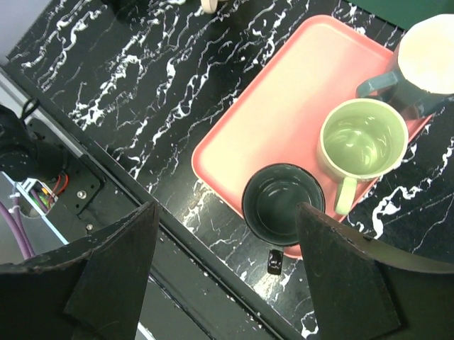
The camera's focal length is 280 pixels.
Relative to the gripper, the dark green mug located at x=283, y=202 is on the right.
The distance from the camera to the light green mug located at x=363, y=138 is 14.4 in.
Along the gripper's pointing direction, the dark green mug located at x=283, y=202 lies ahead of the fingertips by 5.0 in.
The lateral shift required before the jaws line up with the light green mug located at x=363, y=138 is 7.1 in to the right.
